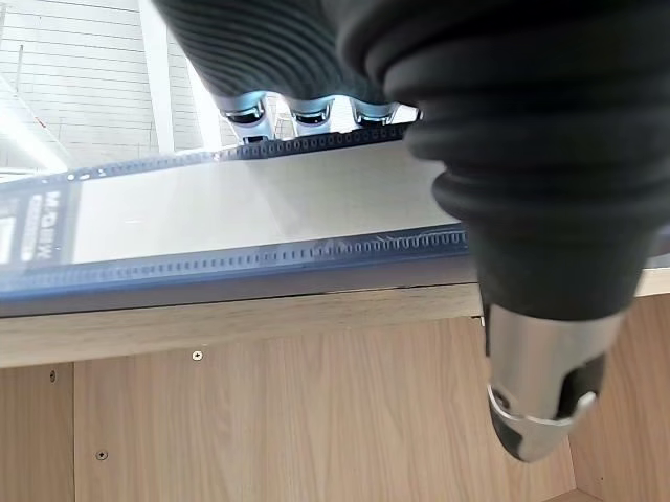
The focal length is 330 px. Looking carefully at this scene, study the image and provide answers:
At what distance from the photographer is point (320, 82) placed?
8.2 centimetres

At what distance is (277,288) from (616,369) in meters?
0.619

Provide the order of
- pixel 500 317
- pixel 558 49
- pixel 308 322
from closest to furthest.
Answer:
pixel 558 49, pixel 500 317, pixel 308 322

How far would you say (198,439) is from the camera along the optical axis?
40.9cm

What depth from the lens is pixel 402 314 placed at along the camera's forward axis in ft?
0.414

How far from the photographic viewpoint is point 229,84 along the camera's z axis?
83mm

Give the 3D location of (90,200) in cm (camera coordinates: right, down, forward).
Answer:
(-6.4, -1.7, 8.3)

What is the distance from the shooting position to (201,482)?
39.9cm

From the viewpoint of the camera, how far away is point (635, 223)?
0.051 metres

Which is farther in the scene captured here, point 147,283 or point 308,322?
point 308,322

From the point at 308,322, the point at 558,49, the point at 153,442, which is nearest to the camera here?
the point at 558,49

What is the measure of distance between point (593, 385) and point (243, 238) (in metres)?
0.086

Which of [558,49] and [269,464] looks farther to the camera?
[269,464]

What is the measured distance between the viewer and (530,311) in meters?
0.066

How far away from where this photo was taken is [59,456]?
0.352 m

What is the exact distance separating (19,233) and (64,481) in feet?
1.389

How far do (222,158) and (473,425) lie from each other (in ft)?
1.717

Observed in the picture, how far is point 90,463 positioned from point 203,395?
0.449 feet

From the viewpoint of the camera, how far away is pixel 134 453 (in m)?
0.391

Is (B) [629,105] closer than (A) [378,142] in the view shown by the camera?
Yes

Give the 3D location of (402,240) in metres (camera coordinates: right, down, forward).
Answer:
(0.015, -0.007, 0.079)

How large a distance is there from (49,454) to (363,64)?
0.473 metres

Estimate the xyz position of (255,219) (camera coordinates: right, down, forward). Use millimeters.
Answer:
(-21, -12, 81)
